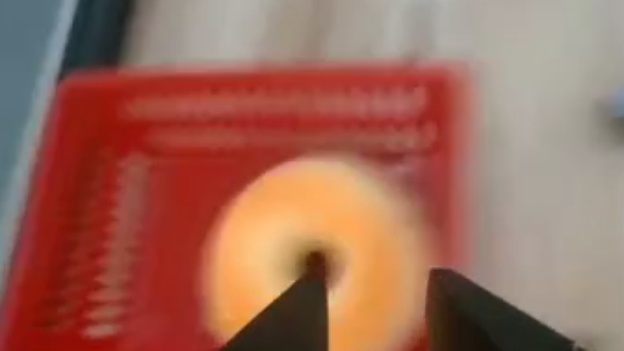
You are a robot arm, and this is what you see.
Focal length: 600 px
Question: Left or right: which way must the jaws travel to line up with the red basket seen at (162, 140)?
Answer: left

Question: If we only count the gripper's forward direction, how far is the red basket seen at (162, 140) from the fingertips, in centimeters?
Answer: 12.8 centimeters

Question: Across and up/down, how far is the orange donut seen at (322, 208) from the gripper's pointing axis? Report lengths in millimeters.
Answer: left by 13 millimeters; down by 23 millimeters

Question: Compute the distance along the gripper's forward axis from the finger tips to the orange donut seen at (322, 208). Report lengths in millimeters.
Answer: 101 millimeters

